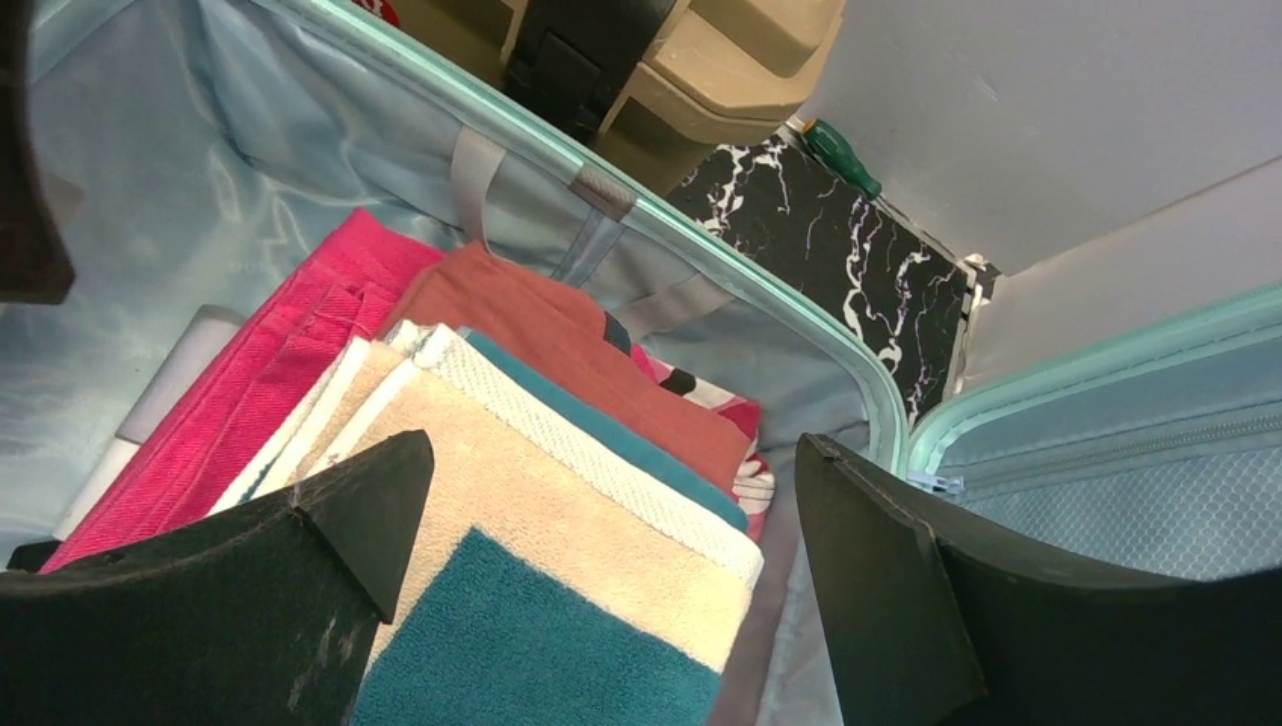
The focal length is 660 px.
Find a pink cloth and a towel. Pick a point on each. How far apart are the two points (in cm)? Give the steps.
Pink cloth: at (331, 303), depth ≈ 27.0 cm
Towel: at (473, 294), depth ≈ 28.5 cm
Offset across the image ≈ 5.6 cm
Depth offset = 28.5 - 27.0 = 1.5 cm
Distance = √(offset across the image² + depth offset²) = √(5.6² + 1.5²) = 5.8 cm
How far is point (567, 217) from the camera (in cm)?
33.6
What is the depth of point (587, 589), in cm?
23.7
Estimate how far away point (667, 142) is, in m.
0.331
